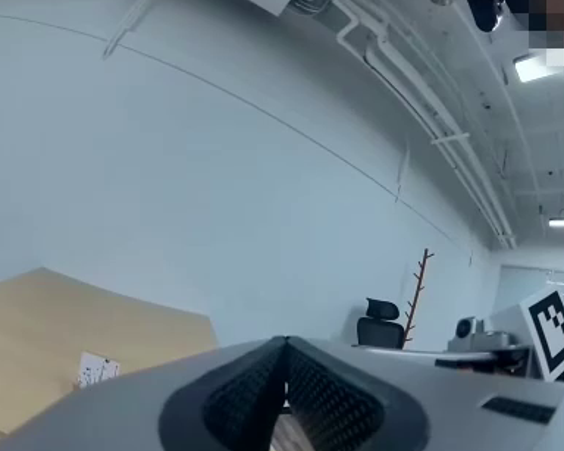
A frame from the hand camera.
For this photo, is the spot at (375,69) or the point located at (99,369) closer to the camera?
=> I'd say the point located at (99,369).
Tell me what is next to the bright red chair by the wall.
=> The chair is black, not red, and a brown pole with pegs stands next to it.
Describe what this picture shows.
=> A tilted view of a large room with a pale wall, white pipes along the ceiling, a black chair and a brown coat-rack-like stand in the background, and a dark gripper at the bottom edge.
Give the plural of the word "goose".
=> Geese
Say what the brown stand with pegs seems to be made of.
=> It seems to be made of wood.
